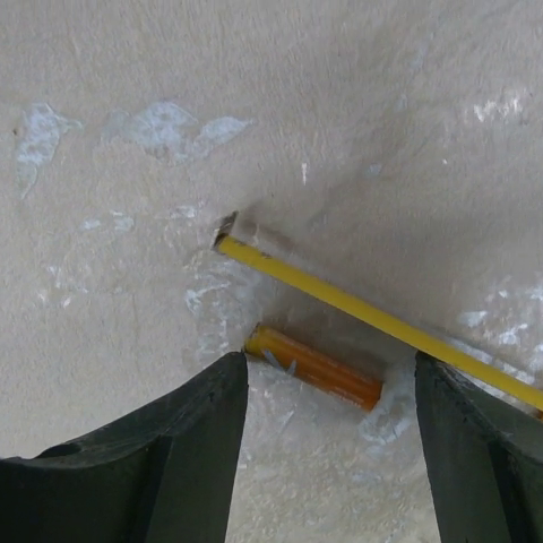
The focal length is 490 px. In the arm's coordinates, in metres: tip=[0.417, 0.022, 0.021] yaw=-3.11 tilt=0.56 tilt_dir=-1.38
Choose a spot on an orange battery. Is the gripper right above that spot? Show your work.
Orange battery: pixel (293, 356)
Spot straight below the gripper: (331, 361)
Offset right in the picture ≈ -0.011 m
Offset up in the picture ≈ 0.001 m
Picture right, in the arm's axes = (cos(yaw), sin(yaw)) = (cos(-3.11), sin(-3.11)) = (-1.000, -0.032)
Picture up, in the arm's axes = (-sin(yaw), cos(yaw)) = (0.032, -1.000)
Move = offset right × picture right + offset up × picture up = -0.011 × (-1.000, -0.032) + 0.001 × (0.032, -1.000) = (0.011, -0.001) m
Target = tip + move = (0.417, 0.022) + (0.011, -0.001) = (0.428, 0.021) m
Distance to move = √(0.011² + (-0.001)²) = 0.011 m
Lined up (within 0.02 m)? 0.011 < 0.02, so yes
